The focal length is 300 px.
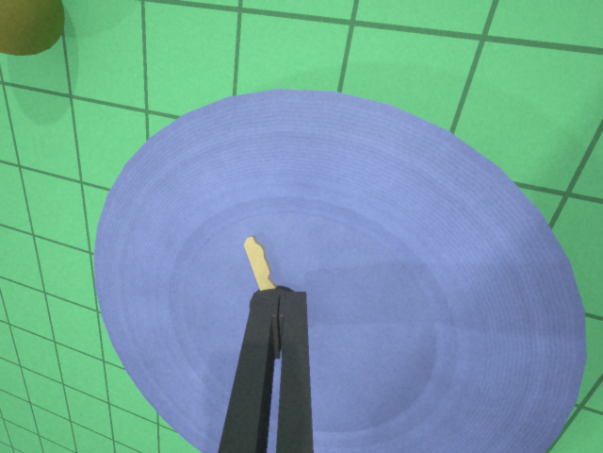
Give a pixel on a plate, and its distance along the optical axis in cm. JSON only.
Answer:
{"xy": [376, 260], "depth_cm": 12.7}

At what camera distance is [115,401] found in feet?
0.73

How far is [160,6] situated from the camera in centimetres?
12.0

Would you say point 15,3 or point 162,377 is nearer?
point 15,3

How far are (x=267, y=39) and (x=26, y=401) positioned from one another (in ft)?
1.14

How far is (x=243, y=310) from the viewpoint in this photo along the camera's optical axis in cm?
15.6

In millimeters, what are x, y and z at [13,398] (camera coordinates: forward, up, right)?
(264, -151, -253)

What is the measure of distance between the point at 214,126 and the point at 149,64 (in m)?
0.05

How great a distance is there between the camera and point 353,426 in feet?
0.53

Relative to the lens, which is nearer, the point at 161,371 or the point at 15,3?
the point at 15,3

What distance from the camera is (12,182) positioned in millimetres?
175

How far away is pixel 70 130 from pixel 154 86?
0.190 feet

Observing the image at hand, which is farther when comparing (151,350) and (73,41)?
(151,350)

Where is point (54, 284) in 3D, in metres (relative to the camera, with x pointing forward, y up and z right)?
(0.196, -0.038, -0.162)

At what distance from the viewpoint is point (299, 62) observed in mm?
113

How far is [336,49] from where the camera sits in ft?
0.36

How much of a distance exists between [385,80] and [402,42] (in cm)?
1.2

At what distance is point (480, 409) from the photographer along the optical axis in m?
0.13
